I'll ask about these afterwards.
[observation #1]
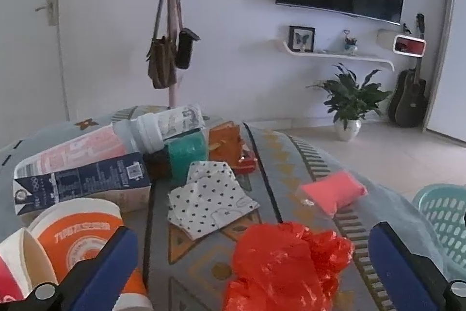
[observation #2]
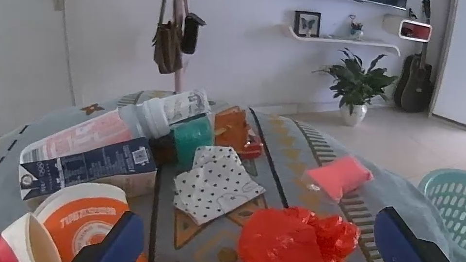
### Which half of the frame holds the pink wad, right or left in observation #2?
Right

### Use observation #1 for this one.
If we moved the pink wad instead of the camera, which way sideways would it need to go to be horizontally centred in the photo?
Left

